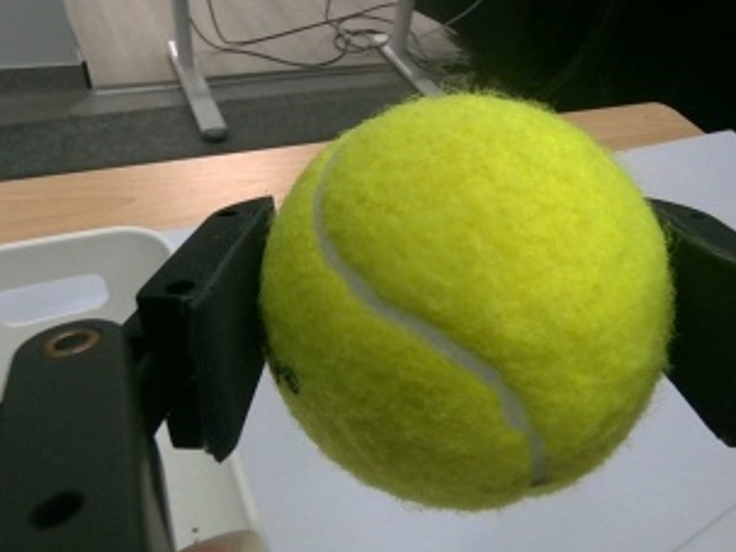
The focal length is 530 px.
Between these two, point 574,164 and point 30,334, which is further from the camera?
point 30,334

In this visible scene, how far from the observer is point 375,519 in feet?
0.821

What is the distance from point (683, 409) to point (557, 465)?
315 mm

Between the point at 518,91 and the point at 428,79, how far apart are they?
35.9 cm

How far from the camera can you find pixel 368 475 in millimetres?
67

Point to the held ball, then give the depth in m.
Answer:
(470, 295), 0.054 m

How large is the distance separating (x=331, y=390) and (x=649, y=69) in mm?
1635

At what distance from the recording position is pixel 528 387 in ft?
0.180

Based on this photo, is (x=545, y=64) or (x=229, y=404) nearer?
(x=229, y=404)

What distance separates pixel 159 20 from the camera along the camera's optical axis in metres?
2.022

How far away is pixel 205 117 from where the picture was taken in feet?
5.153

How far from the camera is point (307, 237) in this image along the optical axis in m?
0.064

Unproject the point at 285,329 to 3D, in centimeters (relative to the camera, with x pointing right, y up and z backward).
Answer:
(-1.0, -0.7, -6.7)

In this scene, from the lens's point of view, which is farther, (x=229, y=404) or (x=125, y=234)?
(x=125, y=234)

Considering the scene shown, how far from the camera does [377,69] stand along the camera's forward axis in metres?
2.069

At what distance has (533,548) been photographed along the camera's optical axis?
247 millimetres

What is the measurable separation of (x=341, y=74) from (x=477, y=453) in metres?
2.083

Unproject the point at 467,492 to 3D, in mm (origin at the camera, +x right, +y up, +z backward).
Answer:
(12, -26, -63)
